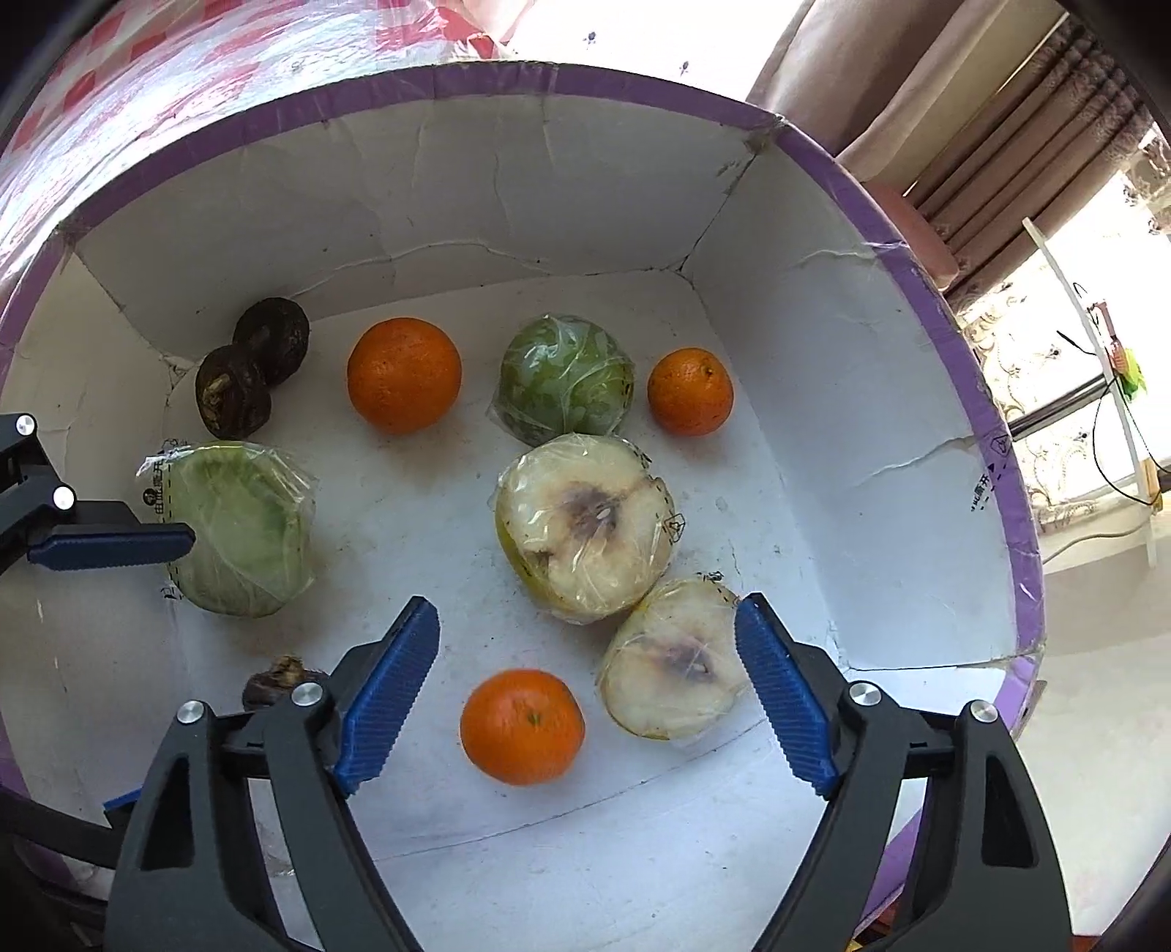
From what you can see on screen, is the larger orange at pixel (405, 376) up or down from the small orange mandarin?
up

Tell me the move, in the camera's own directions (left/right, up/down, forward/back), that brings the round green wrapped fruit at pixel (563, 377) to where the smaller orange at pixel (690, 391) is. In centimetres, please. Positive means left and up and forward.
[-5.1, -0.1, +1.5]

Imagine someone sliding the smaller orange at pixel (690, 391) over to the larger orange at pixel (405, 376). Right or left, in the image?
left

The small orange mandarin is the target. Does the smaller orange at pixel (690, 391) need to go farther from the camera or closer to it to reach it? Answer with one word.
closer

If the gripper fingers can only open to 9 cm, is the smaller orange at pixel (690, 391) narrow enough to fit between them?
yes

